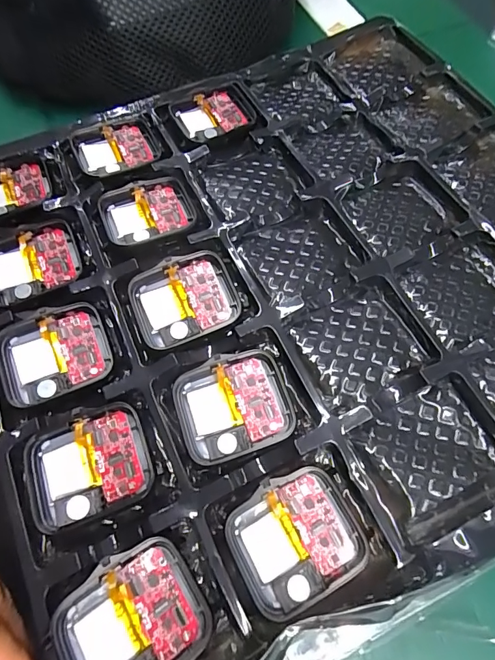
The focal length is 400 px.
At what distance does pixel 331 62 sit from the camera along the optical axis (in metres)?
0.242

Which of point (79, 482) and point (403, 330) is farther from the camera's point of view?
point (403, 330)

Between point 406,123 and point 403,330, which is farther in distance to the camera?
point 406,123

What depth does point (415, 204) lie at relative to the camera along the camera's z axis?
0.200 meters

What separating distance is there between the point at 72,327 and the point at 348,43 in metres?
0.240

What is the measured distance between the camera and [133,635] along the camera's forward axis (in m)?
0.130

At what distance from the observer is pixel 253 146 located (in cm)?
21.1

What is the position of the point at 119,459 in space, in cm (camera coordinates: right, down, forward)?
(-4.7, 4.7, 14.9)

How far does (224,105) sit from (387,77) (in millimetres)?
102

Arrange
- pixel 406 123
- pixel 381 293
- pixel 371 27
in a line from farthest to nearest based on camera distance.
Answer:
pixel 371 27
pixel 406 123
pixel 381 293

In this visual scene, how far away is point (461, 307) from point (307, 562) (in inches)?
4.74

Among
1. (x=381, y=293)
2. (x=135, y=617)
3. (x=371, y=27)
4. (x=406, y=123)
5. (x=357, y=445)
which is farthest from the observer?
(x=371, y=27)

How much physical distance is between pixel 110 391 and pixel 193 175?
0.113 meters

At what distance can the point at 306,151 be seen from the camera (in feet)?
0.698

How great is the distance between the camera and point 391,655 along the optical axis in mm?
170

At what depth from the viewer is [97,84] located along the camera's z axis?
259 millimetres

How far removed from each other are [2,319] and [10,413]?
0.040 m

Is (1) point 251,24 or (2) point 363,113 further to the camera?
(1) point 251,24

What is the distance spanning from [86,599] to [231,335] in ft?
0.330

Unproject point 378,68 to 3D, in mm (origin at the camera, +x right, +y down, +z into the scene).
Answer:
(81, -161, 240)

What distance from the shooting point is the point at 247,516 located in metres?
0.150

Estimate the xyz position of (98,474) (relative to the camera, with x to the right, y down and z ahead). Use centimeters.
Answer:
(-5.5, 5.3, 14.8)

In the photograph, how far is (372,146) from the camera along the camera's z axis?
214mm
